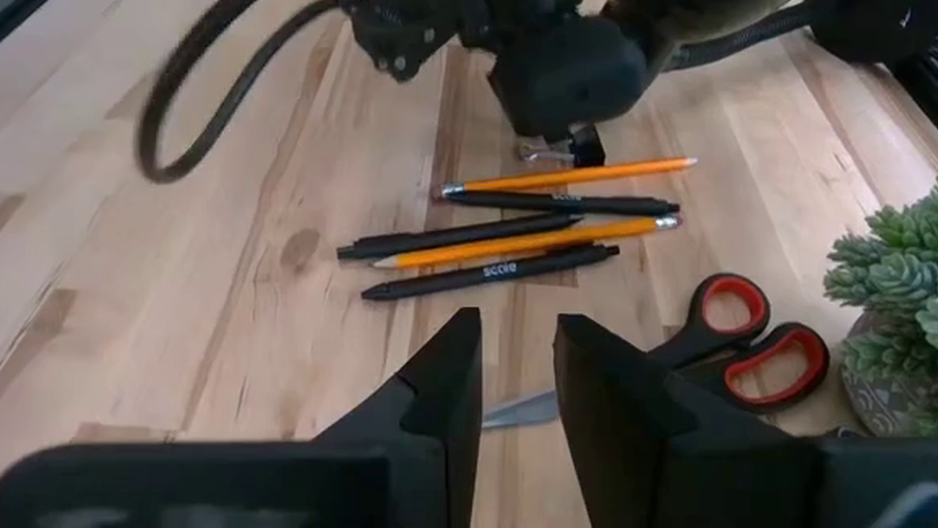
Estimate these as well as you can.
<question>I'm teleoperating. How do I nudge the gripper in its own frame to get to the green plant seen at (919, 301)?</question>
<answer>14.4 centimetres right; 2.9 centimetres down; 6.6 centimetres forward</answer>
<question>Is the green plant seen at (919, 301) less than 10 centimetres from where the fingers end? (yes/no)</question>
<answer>no</answer>
